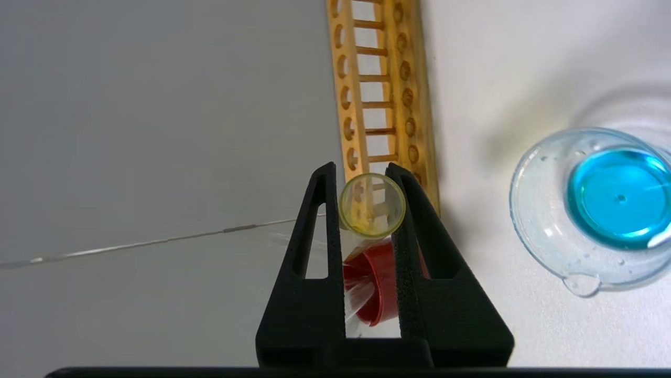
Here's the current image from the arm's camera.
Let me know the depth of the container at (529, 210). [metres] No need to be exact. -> 0.25 metres.
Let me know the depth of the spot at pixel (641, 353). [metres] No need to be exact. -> 0.21 metres.
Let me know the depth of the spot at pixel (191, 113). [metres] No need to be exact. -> 0.46 metres.
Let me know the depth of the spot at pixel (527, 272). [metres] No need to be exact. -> 0.27 metres.
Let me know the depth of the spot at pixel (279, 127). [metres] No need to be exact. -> 0.51 metres.
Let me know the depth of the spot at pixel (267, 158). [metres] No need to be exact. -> 0.50 metres.
